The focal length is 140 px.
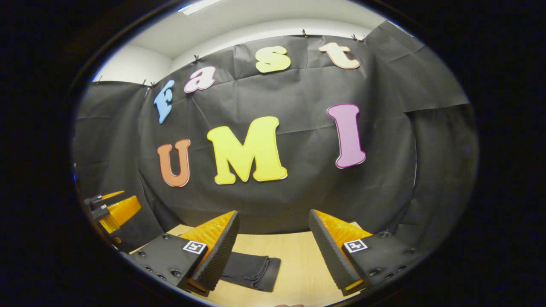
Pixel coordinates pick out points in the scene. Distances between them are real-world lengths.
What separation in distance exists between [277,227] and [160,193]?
81.8 centimetres

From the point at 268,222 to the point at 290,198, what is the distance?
0.20m

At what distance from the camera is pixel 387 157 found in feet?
1.79

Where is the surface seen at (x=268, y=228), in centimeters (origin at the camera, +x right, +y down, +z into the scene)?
(-2.8, 43.2, 64.6)

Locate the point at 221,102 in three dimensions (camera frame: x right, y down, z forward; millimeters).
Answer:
(-290, -343, 666)

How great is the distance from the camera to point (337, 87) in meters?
0.57

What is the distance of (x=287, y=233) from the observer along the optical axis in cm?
62.8

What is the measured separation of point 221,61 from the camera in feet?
2.22

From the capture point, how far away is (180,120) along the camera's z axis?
0.69 meters

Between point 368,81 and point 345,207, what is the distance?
793 mm

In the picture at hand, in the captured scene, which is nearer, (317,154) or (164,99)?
(317,154)

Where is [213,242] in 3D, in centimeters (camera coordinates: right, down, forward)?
(-4.3, 7.0, 7.4)

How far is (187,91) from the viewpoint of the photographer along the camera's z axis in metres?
0.68

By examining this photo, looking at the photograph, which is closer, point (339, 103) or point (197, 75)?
point (339, 103)

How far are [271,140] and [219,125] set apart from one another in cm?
29.3

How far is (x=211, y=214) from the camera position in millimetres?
668

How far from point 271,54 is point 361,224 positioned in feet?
4.24

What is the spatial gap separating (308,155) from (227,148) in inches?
15.12

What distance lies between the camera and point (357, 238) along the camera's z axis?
0.07 meters

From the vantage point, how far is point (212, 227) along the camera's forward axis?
0.328 feet
